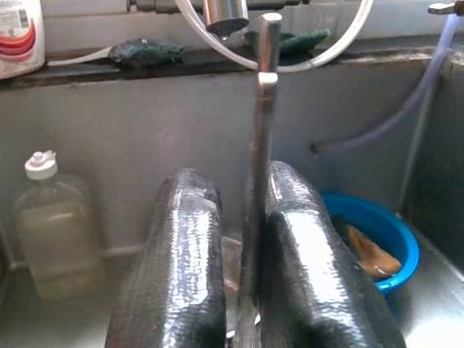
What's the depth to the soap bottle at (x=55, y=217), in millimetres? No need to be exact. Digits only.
399
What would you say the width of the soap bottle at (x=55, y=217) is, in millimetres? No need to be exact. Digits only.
77
